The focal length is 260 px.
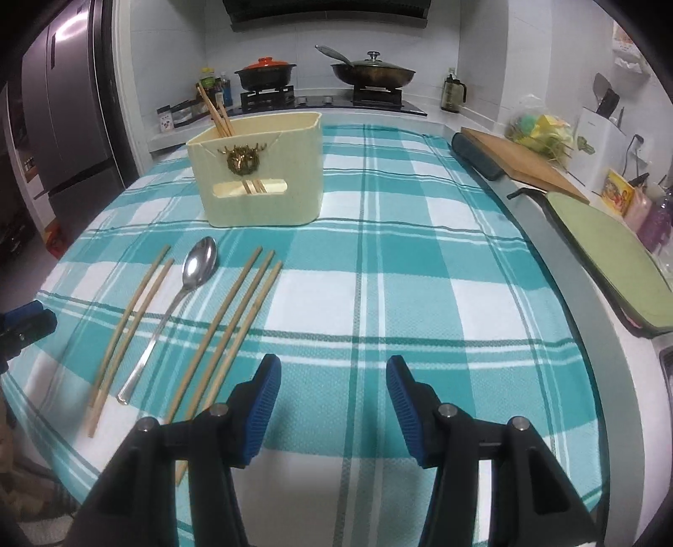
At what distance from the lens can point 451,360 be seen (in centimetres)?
19.3

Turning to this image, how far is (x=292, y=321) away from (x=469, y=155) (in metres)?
0.53

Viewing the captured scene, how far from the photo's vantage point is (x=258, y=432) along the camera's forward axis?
7.8 centimetres

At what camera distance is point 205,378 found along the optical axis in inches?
7.09

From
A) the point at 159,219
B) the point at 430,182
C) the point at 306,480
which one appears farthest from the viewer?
the point at 430,182

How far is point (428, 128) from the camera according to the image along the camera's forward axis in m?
0.62

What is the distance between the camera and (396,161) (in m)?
0.47

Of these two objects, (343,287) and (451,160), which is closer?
(343,287)

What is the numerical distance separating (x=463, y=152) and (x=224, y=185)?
51.5 cm

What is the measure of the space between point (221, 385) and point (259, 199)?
21.3cm

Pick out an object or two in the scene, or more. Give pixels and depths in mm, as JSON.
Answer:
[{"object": "metal spoon", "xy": [176, 303], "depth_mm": 233}, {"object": "tablecloth", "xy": [421, 295], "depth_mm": 240}, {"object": "cream utensil holder", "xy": [258, 173], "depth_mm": 261}, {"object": "black pot", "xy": [264, 73], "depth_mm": 682}, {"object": "wooden cutting board", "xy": [517, 161], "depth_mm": 345}, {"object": "pan", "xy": [372, 72], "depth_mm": 633}]

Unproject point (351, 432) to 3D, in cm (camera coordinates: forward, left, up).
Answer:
(15.9, -1.3, -9.7)

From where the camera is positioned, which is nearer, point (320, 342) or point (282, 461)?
point (282, 461)

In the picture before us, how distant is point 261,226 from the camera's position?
1.052ft

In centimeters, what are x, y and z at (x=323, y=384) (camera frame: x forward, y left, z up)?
(18.4, 0.7, -6.9)

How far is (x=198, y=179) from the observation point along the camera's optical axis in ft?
0.88

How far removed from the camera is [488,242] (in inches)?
11.81

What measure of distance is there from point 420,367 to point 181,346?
20.8 centimetres
